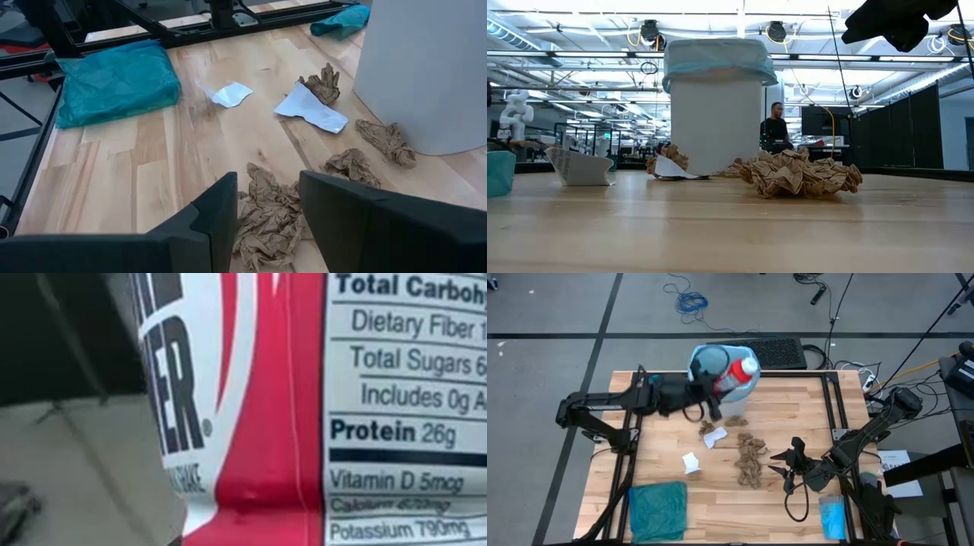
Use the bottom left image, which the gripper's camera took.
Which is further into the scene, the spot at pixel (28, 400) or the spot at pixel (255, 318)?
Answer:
the spot at pixel (28, 400)
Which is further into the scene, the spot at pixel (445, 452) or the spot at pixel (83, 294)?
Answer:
the spot at pixel (83, 294)
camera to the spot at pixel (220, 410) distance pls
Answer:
around 6.8 centimeters
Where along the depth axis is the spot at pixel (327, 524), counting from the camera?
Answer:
around 6.2 centimeters
